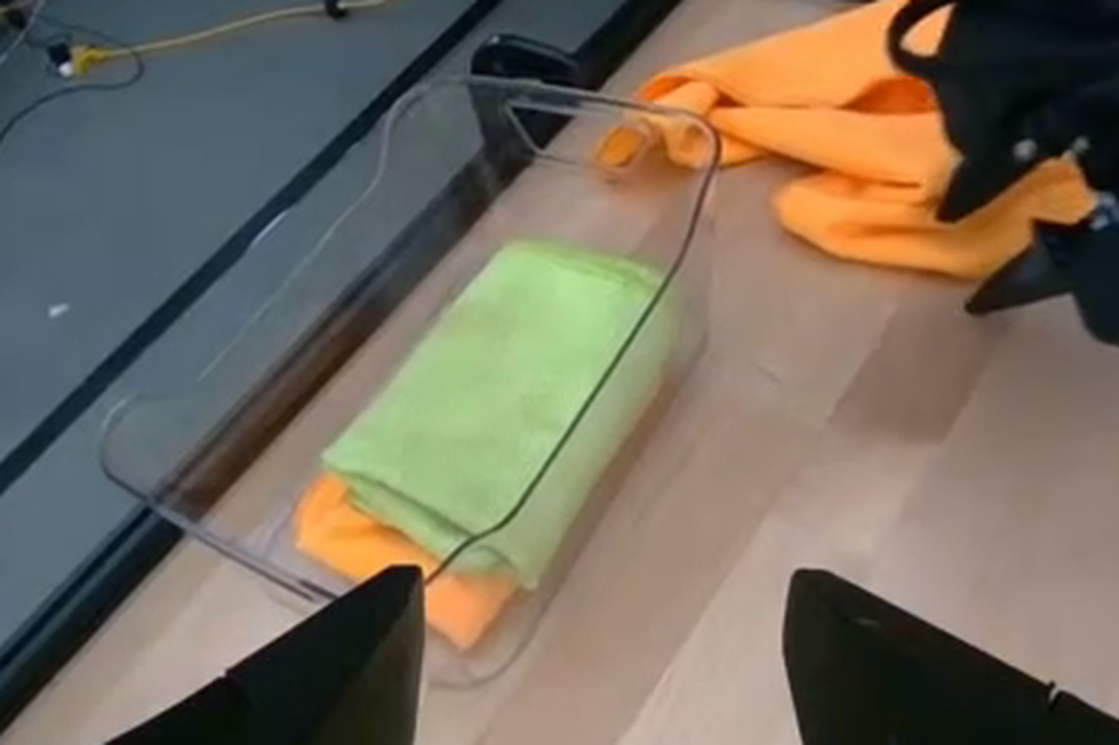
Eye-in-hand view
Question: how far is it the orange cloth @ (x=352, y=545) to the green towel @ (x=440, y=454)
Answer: It's about 5.5 centimetres.

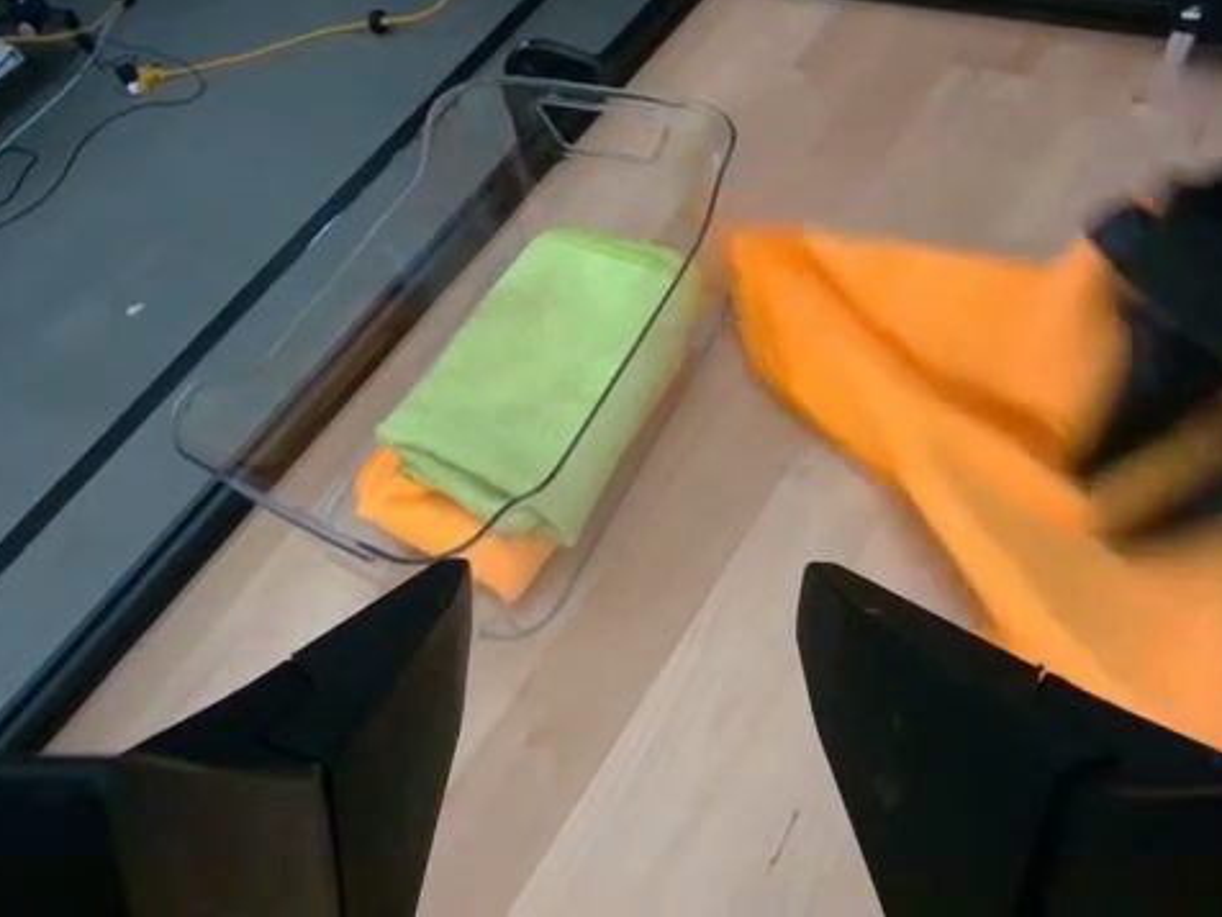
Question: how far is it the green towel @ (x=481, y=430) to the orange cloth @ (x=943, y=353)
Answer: It's about 21.7 centimetres.

